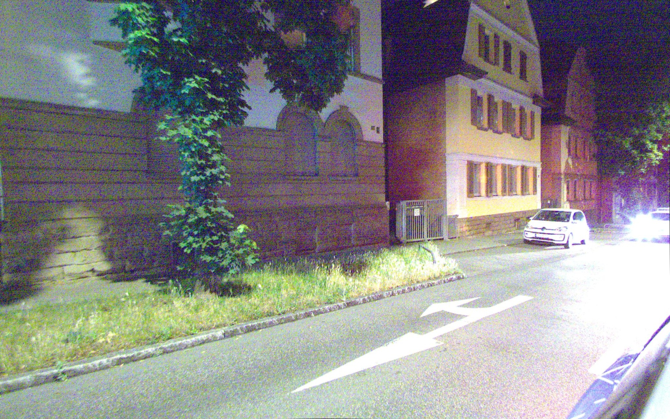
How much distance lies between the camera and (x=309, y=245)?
31.4ft

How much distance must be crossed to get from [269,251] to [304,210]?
1426 mm

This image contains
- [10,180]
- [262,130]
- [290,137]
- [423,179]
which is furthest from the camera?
[423,179]

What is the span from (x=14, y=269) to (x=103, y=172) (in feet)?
6.53

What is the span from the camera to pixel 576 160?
24780 millimetres

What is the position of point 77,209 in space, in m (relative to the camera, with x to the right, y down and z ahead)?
(-4.49, 0.07, 6.15)

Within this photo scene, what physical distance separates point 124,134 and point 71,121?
2.70 feet

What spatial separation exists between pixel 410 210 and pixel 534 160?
11598 millimetres

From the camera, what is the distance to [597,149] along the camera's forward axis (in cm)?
2847

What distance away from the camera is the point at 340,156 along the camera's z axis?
410 inches

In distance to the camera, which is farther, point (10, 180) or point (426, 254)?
point (426, 254)

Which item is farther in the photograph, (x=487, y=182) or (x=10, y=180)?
(x=487, y=182)

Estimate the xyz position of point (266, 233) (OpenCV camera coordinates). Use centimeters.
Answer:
(-159, 66, 856)

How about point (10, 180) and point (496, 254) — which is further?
point (496, 254)

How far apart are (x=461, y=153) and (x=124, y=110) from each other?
12.3 meters

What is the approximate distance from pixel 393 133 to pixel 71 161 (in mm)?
13820

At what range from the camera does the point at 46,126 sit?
231 inches

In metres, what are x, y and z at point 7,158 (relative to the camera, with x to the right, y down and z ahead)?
(-5.18, -0.72, 5.55)

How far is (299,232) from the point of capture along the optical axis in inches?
368

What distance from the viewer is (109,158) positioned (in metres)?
6.47

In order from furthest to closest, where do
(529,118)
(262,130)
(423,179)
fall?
1. (529,118)
2. (423,179)
3. (262,130)

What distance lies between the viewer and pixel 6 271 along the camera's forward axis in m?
5.54

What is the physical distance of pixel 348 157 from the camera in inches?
418
